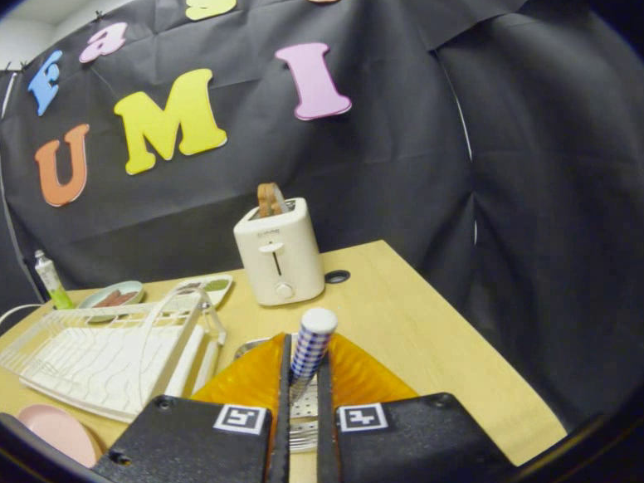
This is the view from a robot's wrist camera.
[INFO] the spoon at (x=310, y=346) observed depth: 95 mm
[INFO] lens-to-point at (x=150, y=149) distance: 614 mm
[INFO] the counter at (x=422, y=323) depth estimate: 303 mm
